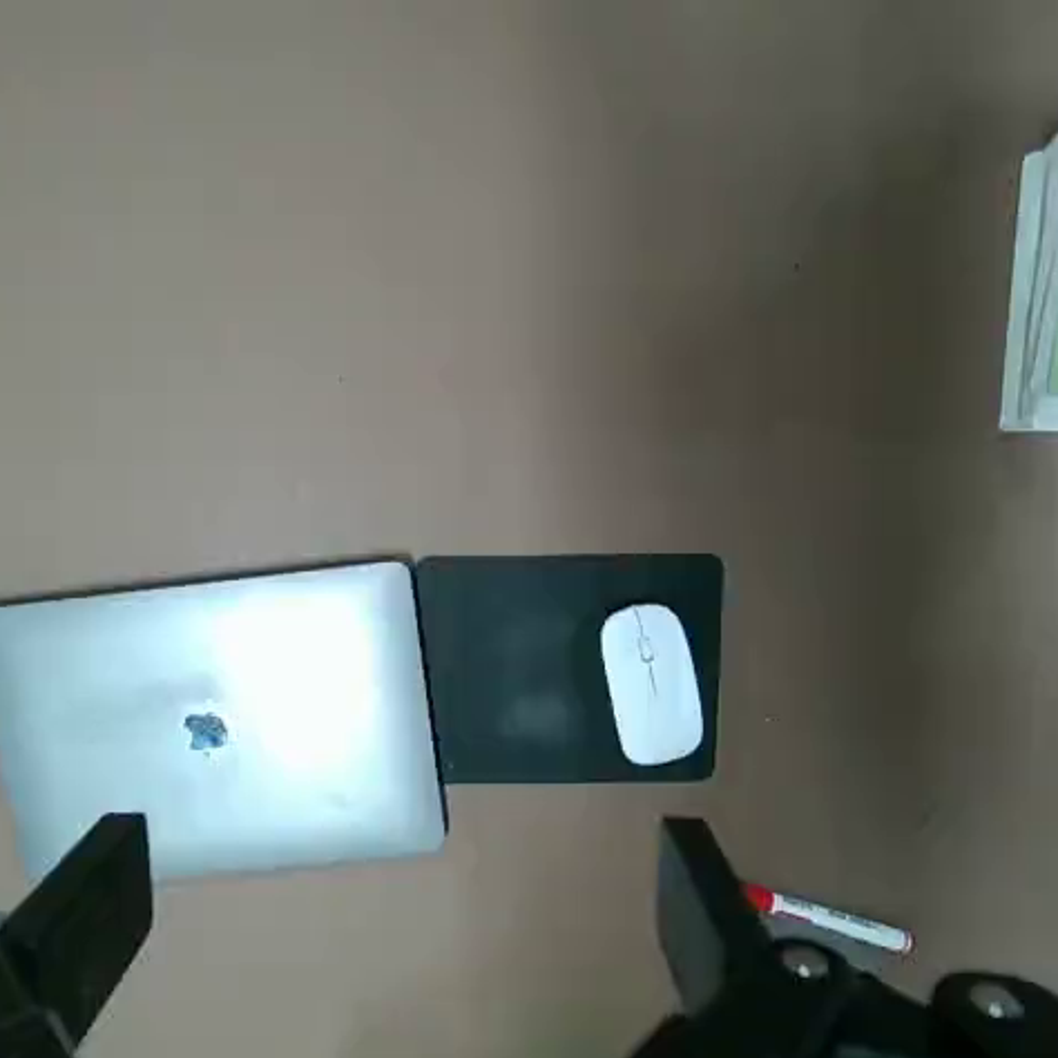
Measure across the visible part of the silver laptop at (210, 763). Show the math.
True span ≈ 20.7 cm
Edge pixels: (190, 586), (223, 870)
Span in pixels = √((223 - 190)² + (870 - 586)²) = 286 px
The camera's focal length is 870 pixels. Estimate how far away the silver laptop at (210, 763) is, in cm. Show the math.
Distance = focal length × true span / span in pixels = 870 × 20.7 / 286 = 63.0 cm
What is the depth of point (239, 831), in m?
0.610
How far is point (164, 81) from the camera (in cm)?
53.3
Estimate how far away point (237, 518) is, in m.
0.581
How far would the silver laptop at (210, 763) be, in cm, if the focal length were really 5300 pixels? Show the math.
Distance = focal length × true span / span in pixels = 5300 × 20.7 / 286 = 383.6 cm
